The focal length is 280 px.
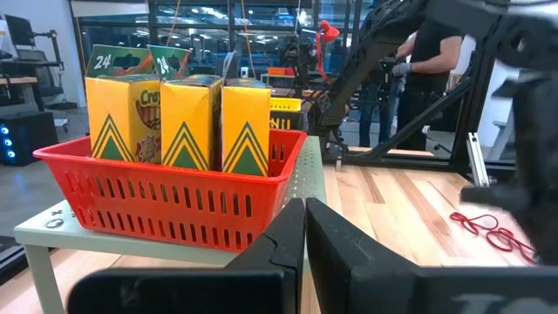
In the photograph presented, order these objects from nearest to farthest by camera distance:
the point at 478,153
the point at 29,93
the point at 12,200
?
the point at 478,153 → the point at 12,200 → the point at 29,93

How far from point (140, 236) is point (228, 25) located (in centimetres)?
482.1

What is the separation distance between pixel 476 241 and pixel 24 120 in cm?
421.7

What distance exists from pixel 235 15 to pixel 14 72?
10.218 ft

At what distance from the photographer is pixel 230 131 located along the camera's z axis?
0.158 meters

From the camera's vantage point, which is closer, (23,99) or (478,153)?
(478,153)

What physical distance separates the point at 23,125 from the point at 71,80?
1.831m

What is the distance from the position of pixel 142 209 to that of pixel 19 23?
220.27 inches

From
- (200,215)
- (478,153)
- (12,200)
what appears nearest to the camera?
(200,215)

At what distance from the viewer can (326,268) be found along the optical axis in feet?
0.245

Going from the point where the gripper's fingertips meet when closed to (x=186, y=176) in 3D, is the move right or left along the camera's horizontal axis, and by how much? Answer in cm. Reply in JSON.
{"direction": "left", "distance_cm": 6.1}

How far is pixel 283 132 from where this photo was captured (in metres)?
0.243

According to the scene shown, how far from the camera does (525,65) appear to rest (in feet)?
1.000

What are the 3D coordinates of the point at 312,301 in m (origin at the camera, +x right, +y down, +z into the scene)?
(0.036, 0.159, 0.316)

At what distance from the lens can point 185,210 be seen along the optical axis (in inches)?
6.53

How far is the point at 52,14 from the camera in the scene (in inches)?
170.29

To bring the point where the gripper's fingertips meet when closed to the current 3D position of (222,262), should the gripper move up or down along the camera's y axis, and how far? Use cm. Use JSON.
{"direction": "down", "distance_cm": 4.6}

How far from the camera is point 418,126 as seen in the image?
2.414 feet

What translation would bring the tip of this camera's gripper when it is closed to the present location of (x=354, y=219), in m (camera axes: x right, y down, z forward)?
(0.119, 0.085, 0.385)

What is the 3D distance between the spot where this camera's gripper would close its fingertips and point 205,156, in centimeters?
7.9

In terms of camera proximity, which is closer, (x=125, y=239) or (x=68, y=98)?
(x=125, y=239)

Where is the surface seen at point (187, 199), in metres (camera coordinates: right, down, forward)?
(-0.054, 0.022, 0.161)

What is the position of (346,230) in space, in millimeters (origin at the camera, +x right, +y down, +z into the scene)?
(18, 19, 76)

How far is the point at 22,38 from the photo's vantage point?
3989 mm

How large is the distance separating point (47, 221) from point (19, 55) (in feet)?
17.410

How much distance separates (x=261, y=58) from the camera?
4.473 meters
